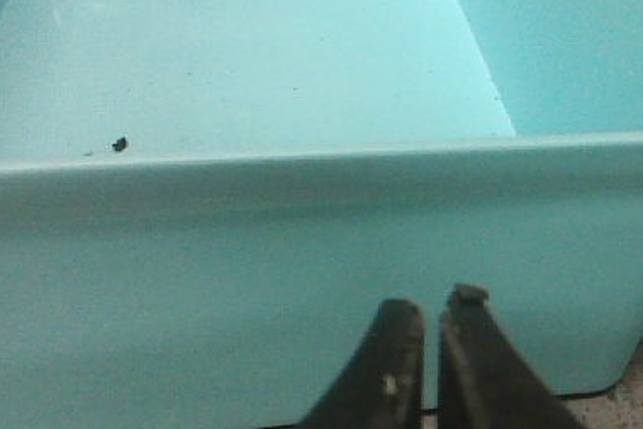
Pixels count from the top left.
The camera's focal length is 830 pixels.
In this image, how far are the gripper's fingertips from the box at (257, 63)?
10.8 inches
